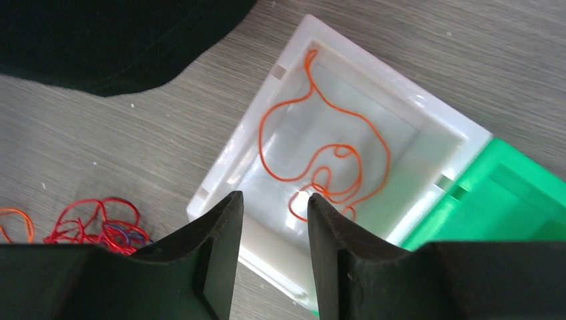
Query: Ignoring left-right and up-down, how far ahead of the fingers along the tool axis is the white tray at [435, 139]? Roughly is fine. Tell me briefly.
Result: 34 mm from the fingertips.
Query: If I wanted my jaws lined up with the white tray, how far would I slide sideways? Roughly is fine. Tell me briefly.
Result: Estimate: 93 mm right.
